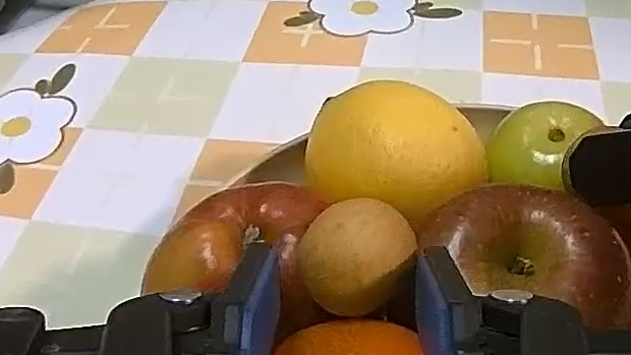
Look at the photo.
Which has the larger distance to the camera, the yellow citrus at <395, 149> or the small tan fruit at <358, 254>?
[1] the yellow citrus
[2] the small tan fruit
1
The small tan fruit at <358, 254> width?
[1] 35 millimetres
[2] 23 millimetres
2
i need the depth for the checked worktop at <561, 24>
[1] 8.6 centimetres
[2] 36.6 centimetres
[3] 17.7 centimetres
2
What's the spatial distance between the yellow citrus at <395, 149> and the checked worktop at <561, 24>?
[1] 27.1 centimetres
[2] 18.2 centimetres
2
